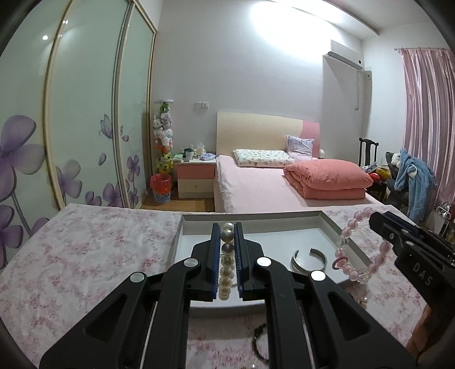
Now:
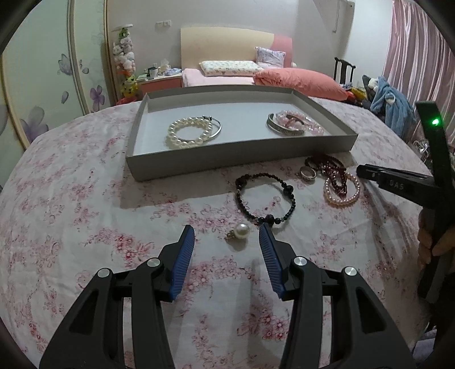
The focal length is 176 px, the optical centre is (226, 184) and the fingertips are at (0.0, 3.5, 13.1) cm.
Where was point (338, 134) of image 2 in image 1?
[360, 267]
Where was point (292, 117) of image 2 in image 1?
[315, 253]
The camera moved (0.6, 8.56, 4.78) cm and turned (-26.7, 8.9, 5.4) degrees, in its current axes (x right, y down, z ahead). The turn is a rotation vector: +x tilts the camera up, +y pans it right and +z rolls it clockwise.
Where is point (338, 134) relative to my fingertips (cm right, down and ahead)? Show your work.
Match in image 1: (360, 267)
Lens distortion: too large to triangulate
Depth ≈ 26.0 cm
Right of the camera ≈ 20.0 cm
Down from the camera ≈ -9.1 cm
Offset = (right, down, depth) - fingertips = (20.0, -9.1, 26.0) - (0.0, 3.5, 13.1) = (20.0, -12.6, 12.9) cm
Between the fingers? no
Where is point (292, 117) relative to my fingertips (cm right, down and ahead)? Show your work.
Match in image 1: (315, 253)
Lens distortion: too large to triangulate
Depth ≈ 28.3 cm
Right of the camera ≈ 11.7 cm
Down from the camera ≈ -12.1 cm
Offset = (right, down, depth) - fingertips = (11.7, -12.1, 28.3) - (0.0, 3.5, 13.1) = (11.7, -15.6, 15.2) cm
Between the fingers? no
